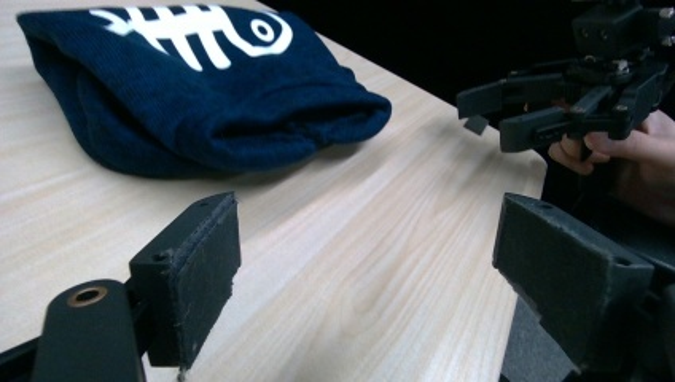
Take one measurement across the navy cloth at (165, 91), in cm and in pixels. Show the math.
Actual span ~ 19.6 cm
Edges: (55, 95), (361, 85)
Span in the image = sqrt((361 - 55)**2 + (95 - 85)**2) = 306 px
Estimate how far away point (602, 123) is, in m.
0.214
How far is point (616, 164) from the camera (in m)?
0.276
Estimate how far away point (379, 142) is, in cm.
29.0
